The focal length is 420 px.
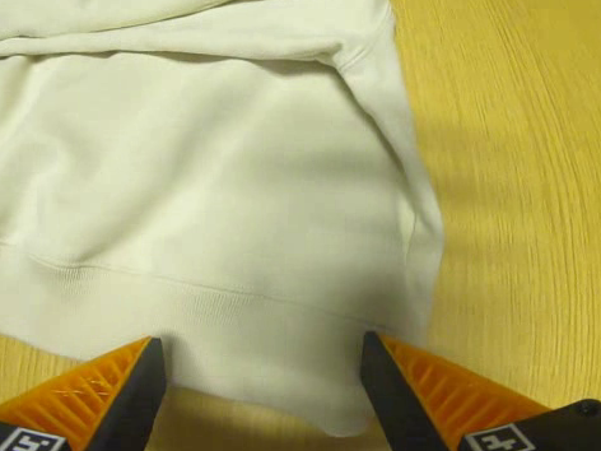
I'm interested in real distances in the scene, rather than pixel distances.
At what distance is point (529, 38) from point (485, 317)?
0.23 meters

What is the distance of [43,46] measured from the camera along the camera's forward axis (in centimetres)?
20.5

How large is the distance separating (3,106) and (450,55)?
28.7cm

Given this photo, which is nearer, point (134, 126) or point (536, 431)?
point (536, 431)

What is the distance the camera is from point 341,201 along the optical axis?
0.19m

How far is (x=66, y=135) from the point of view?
0.18 meters

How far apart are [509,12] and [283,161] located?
9.34 inches

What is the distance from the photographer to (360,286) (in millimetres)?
176

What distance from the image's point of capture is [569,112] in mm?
218

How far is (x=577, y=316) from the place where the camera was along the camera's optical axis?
0.18 metres

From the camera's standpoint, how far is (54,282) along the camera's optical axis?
0.553 feet

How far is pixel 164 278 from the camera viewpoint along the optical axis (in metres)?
0.17

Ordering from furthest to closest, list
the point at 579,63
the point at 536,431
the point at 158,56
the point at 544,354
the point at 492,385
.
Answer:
the point at 579,63
the point at 158,56
the point at 544,354
the point at 492,385
the point at 536,431

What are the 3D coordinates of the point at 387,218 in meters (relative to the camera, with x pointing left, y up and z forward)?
(-0.040, 0.003, 0.186)

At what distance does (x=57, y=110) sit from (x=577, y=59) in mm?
358

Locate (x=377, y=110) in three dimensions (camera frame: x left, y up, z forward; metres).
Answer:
(-0.039, 0.064, 0.194)

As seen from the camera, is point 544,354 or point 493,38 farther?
point 493,38

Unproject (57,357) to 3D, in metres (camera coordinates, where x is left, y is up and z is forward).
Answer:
(0.115, -0.078, 0.166)

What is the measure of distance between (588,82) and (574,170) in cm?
9.4

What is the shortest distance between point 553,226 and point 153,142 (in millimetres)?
216

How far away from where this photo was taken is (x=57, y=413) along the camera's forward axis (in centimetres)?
9.1

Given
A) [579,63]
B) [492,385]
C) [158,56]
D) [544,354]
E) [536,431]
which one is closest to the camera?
[536,431]

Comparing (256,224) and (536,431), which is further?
(256,224)
